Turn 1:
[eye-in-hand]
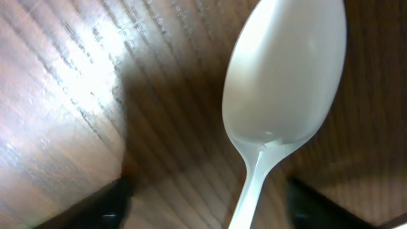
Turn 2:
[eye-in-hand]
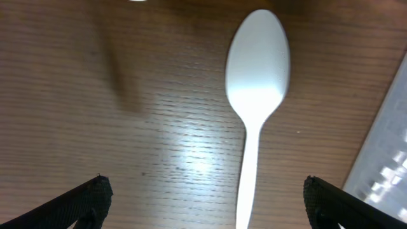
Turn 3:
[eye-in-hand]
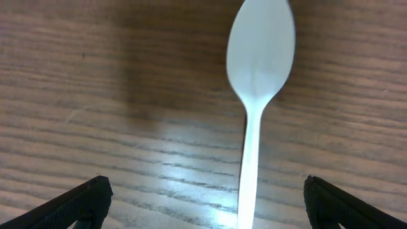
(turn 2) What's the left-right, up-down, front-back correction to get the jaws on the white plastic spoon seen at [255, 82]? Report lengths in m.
0.031m to the right, 0.035m up and 0.049m forward in the hand's frame.
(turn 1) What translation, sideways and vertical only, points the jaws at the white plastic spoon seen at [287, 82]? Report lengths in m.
Adjust 0.028m to the right and 0.052m up.
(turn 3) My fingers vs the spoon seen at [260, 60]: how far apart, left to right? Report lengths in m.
Best guess: 0.033m to the right.
